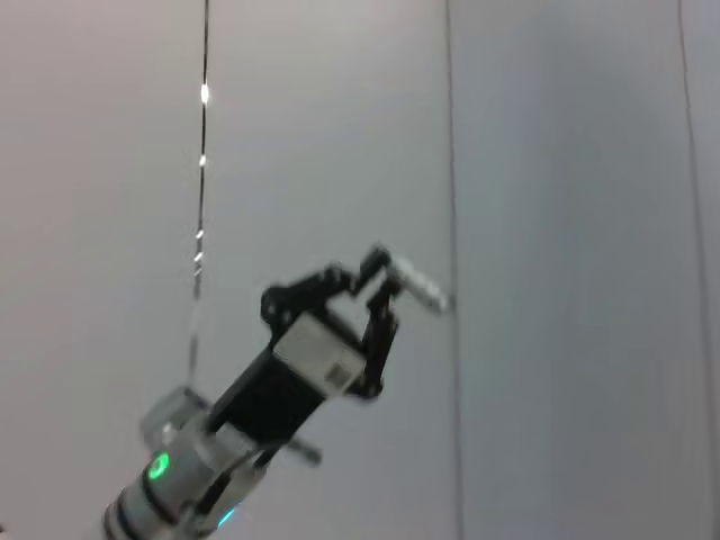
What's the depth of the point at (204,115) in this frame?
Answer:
87.9 centimeters
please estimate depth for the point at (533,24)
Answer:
83.6 centimeters
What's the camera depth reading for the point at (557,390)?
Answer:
78.0 centimeters
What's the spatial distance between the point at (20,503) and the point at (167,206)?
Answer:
37.2 centimeters
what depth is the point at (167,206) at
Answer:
84.8 centimeters
